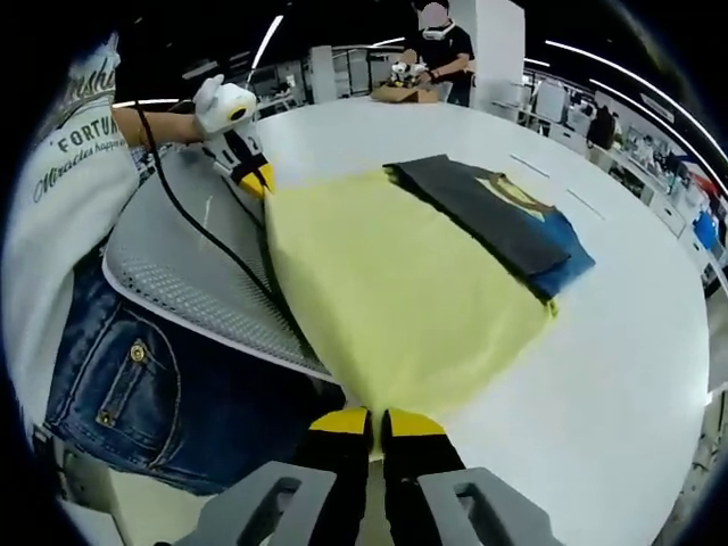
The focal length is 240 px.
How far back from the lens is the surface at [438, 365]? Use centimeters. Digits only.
15.4
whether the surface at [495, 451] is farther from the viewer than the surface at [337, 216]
nope
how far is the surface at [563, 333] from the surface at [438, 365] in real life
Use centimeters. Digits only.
13.2
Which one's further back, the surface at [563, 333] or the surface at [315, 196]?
surface at [315, 196]
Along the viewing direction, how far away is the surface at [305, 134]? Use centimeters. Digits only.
62.0
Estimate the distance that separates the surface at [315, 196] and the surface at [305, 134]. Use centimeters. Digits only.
51.1
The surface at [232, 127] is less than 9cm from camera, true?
nope
